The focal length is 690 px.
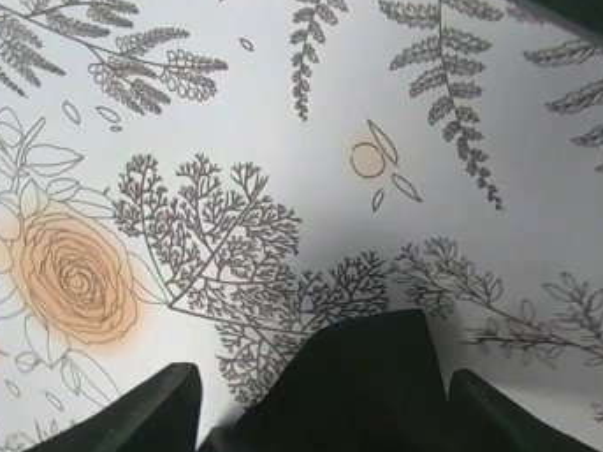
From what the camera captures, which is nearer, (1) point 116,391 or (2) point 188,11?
(2) point 188,11

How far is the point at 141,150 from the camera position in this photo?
0.16 metres

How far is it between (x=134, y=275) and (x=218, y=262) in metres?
0.03

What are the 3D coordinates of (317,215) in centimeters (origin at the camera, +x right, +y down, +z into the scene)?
(0.4, -0.2, 15.1)

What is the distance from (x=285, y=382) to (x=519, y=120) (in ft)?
0.24

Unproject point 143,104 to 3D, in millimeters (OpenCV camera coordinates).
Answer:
(-35, -26, 157)

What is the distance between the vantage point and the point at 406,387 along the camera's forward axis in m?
0.15

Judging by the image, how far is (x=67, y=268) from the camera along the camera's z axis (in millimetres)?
185

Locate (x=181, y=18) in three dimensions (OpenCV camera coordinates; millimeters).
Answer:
(-24, -42, 146)

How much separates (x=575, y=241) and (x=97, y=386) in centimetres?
13.8

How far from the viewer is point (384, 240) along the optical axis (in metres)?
0.15

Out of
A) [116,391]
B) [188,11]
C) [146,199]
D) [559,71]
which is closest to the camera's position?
[559,71]

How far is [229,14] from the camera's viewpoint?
14.2 centimetres

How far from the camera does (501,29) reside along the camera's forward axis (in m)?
0.12

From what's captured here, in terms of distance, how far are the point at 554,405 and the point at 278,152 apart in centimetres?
8.1

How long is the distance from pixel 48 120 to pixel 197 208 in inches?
1.66

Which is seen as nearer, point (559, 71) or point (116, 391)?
point (559, 71)

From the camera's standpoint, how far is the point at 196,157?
0.16m

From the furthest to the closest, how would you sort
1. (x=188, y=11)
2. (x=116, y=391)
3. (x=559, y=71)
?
1. (x=116, y=391)
2. (x=188, y=11)
3. (x=559, y=71)

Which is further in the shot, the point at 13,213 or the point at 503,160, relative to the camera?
the point at 13,213

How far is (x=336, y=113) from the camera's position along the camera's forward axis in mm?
141

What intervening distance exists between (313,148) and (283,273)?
0.102ft

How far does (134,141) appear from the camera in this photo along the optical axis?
0.530 ft
